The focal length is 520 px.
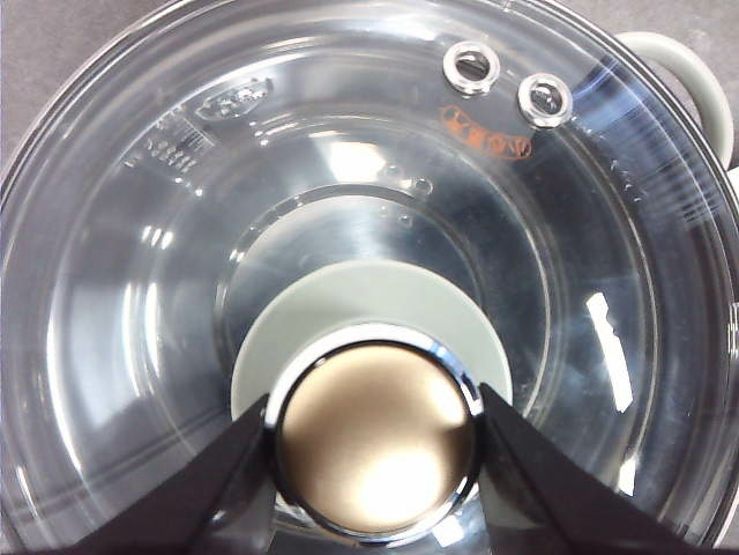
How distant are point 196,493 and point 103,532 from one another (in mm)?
13

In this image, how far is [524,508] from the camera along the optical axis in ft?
0.282

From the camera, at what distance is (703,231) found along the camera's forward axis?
17.2 cm

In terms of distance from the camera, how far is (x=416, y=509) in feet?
0.345

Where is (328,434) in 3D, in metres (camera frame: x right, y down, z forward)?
(-0.011, 0.031, 0.104)

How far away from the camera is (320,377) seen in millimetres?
104

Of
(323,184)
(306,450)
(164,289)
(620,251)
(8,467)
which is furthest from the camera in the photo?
(323,184)

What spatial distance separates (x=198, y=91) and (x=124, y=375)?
4.58 inches

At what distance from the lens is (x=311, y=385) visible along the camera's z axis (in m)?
0.104

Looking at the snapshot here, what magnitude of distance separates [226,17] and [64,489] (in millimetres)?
156

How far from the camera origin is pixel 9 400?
0.163 m

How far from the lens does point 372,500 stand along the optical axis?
0.105 metres

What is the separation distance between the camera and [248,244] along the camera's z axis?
0.844ft

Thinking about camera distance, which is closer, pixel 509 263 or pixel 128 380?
pixel 128 380

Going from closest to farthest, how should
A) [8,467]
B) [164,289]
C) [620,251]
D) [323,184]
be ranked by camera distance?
[8,467] → [620,251] → [164,289] → [323,184]

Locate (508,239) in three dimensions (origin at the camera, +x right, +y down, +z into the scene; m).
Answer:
(0.062, -0.018, 0.263)

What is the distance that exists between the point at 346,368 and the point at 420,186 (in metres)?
0.171

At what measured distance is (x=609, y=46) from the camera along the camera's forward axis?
0.161 meters

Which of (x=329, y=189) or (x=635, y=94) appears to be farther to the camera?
(x=329, y=189)

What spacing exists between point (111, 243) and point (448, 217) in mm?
153

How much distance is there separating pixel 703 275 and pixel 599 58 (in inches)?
3.10

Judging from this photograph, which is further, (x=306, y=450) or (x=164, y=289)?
(x=164, y=289)

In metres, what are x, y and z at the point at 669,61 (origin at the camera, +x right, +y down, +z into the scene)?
(0.101, -0.076, 0.186)
